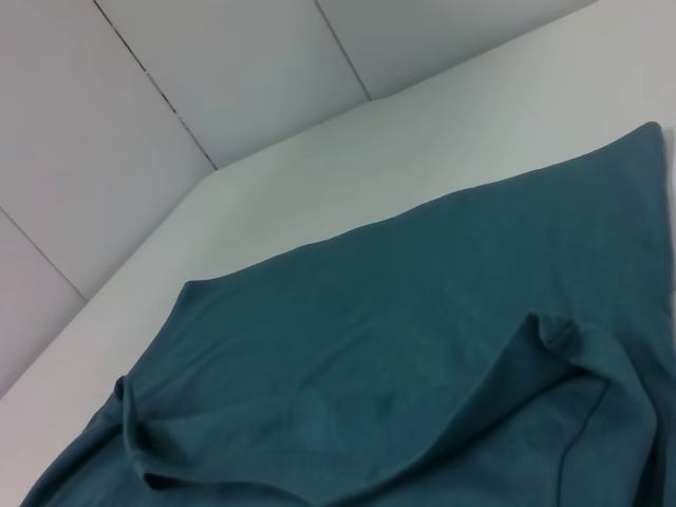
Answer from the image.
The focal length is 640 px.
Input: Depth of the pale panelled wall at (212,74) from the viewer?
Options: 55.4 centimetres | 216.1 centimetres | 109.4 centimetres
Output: 109.4 centimetres
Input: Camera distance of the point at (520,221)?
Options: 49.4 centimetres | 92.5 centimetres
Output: 49.4 centimetres
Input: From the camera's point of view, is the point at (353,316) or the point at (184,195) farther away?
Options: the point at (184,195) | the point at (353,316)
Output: the point at (184,195)
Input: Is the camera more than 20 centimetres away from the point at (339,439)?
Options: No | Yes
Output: Yes
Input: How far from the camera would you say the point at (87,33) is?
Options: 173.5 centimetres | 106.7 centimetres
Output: 106.7 centimetres
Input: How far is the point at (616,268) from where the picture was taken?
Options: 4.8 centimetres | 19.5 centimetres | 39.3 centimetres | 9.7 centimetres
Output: 39.3 centimetres
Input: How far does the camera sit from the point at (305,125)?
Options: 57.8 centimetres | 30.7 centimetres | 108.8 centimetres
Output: 108.8 centimetres
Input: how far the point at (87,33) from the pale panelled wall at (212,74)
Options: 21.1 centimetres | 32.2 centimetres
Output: 21.1 centimetres
